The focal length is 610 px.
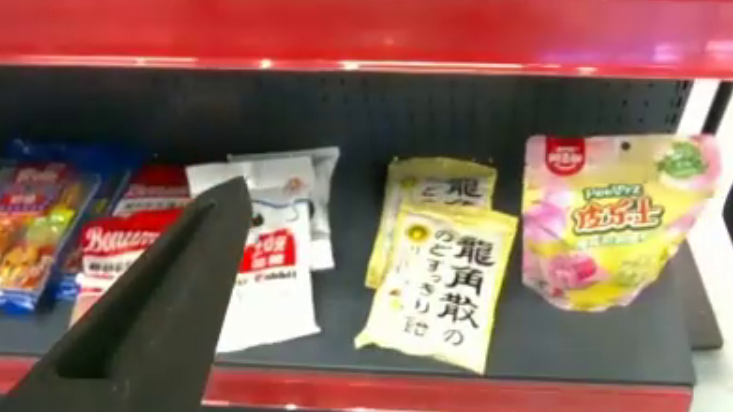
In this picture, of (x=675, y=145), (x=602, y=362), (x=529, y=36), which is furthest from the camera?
(x=602, y=362)

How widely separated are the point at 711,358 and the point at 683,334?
0.626m

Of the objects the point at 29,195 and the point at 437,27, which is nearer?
the point at 437,27

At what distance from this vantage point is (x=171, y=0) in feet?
0.995

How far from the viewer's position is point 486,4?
10.95 inches

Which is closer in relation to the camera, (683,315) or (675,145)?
(675,145)

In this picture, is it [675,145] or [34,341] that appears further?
[34,341]

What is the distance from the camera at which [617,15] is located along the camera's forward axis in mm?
272

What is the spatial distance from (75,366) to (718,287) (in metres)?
1.356

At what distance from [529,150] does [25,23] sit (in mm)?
370

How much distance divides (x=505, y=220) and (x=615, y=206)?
0.176 meters

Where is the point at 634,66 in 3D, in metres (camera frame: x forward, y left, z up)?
(0.279, -0.126, 0.065)

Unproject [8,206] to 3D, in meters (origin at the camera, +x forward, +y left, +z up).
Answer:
(0.779, 0.413, -0.002)

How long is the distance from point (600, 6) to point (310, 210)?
1.554 feet

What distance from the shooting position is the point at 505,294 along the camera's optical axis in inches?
25.95

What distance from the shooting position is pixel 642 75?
0.922 ft

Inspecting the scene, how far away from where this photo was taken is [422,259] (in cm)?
67.0

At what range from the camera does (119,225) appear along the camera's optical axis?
0.726 m

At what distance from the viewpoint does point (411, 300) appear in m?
0.637

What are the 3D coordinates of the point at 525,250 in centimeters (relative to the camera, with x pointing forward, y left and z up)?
(61.0, -16.3, -4.5)

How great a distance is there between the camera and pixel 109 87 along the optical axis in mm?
781

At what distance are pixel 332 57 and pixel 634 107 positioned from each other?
1.676ft

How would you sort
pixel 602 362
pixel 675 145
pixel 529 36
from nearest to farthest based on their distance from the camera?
pixel 529 36, pixel 675 145, pixel 602 362
